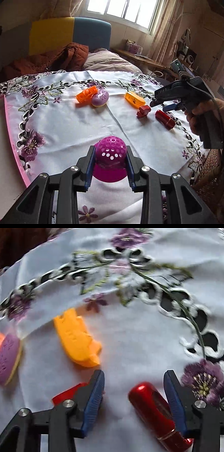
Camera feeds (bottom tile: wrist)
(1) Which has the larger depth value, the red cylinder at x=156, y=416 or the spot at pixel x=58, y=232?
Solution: spot at pixel x=58, y=232
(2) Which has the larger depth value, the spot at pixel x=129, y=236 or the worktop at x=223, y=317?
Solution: spot at pixel x=129, y=236
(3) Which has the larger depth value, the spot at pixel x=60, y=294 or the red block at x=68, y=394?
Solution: spot at pixel x=60, y=294
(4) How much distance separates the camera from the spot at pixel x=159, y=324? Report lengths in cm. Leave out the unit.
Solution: 15.4
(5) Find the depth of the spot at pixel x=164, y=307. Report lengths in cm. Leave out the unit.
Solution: 15.7
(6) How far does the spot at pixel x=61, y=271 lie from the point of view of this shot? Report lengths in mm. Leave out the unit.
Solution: 216
